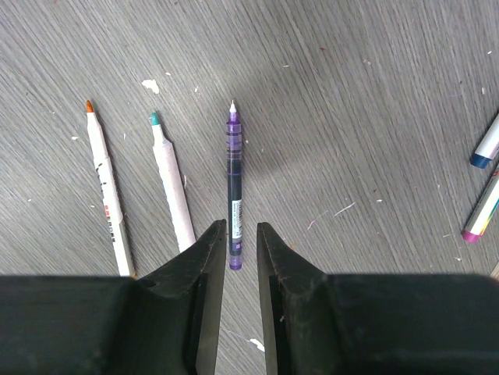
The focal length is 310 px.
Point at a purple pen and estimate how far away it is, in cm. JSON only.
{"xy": [235, 142], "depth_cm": 19.1}
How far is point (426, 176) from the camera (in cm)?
21.0
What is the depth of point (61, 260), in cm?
23.7
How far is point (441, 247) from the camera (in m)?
0.233
